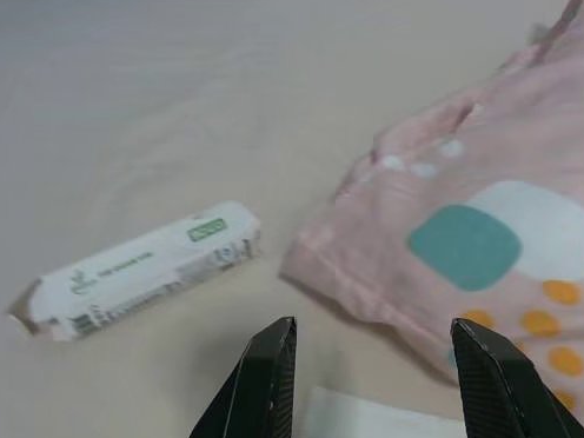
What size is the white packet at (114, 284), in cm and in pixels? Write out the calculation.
True size ≈ 15.9 cm
Endpoints: (21, 323), (259, 224)
Apparent size = sqrt((259 - 21)^2 + (323 - 224)^2) = 258 px
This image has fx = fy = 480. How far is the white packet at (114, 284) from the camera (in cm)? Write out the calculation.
Distance = focal length * true size / apparent size = 480 * 15.9 / 258 = 29.6 cm
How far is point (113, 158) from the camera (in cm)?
39.1
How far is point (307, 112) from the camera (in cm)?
42.4
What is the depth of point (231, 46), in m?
0.470
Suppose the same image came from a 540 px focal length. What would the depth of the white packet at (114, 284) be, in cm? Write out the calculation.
Distance = focal length * true size / apparent size = 540 * 15.9 / 258 = 33.3 cm
